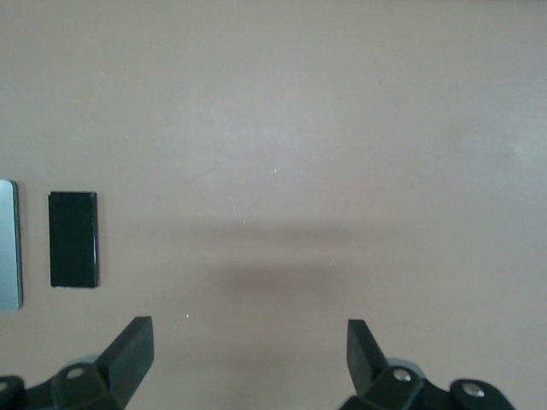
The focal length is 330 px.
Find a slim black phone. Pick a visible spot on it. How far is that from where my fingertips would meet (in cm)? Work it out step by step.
Where the fingertips would meet: at (253, 326), depth ≈ 16.4 cm
Slim black phone: at (73, 209), depth ≈ 52.5 cm
Ahead = object depth − fingertip depth = 52.5 − 16.4 = 36.1 cm
Right of the fingertips ≈ -31.4 cm
Down from the fingertips ≈ -5.4 cm
Total distance = √(ahead² + right² + down²) = √(36.1² + (-31.4)² + (-5.4)²) = 48.1 cm
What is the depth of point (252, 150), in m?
0.53
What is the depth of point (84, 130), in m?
0.52
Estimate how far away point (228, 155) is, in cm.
53.3
